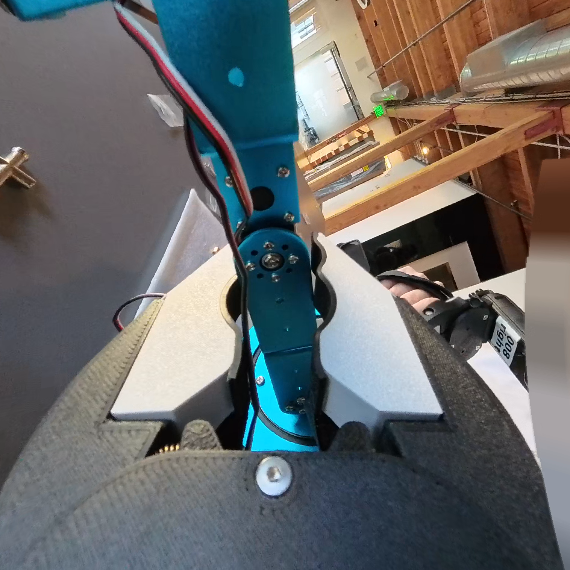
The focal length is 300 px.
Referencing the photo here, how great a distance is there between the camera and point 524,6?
9.542 ft

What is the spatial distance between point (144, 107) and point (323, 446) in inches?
14.24

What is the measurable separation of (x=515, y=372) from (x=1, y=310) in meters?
0.369

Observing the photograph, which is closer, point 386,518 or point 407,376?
point 386,518

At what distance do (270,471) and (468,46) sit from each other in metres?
5.829

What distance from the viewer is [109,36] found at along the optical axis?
30.4 cm

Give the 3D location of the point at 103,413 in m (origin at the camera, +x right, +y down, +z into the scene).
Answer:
(-0.038, 0.027, 0.065)

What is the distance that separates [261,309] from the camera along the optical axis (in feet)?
0.380

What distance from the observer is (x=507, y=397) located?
361mm

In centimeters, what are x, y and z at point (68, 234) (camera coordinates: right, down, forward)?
(-13.6, -3.2, 18.8)

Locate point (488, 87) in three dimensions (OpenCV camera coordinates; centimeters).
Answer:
(209.2, -204.1, 299.2)

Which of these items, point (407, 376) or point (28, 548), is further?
point (407, 376)

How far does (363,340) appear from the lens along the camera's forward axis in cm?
8.1

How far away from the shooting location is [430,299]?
30.5 centimetres

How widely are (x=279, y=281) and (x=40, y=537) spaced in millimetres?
79

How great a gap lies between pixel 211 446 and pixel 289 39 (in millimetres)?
84

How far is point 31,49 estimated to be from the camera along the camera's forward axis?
0.209 m

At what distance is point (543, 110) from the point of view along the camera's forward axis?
8.286 ft

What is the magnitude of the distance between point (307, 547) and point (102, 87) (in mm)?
355

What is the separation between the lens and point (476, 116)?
373.5 cm
